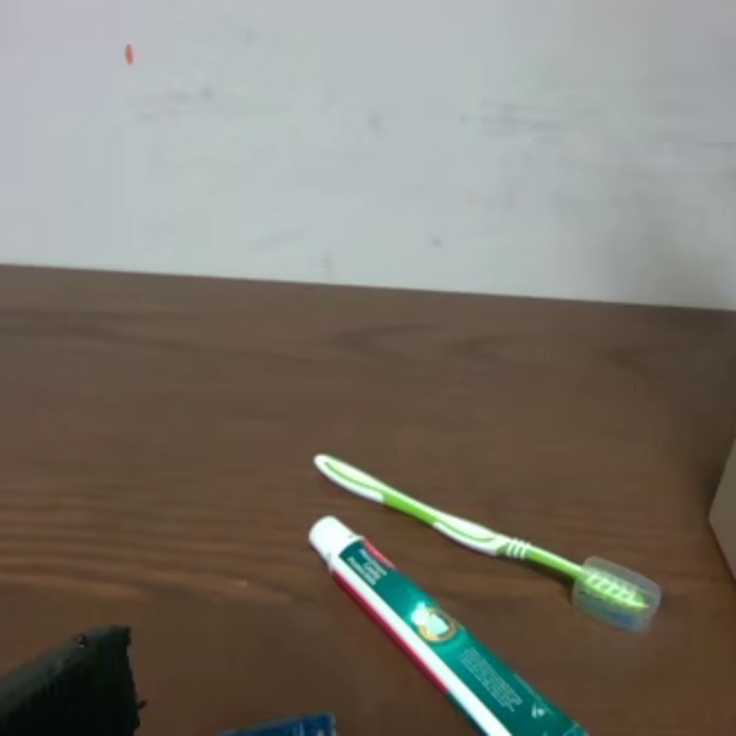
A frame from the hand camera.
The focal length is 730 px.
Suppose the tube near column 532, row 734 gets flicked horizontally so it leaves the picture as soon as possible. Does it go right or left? right
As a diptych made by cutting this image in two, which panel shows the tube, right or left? right
